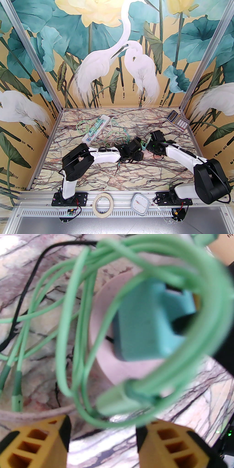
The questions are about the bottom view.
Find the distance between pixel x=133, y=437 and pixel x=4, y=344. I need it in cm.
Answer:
Close to 14.0cm.
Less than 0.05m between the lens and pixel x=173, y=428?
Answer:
no
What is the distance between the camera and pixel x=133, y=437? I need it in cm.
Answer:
About 13.0cm.
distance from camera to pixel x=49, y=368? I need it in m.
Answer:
Somewhere near 0.107m.
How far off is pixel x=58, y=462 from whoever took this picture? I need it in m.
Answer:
About 0.058m.
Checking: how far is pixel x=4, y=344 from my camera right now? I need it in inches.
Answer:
3.7in from the camera.
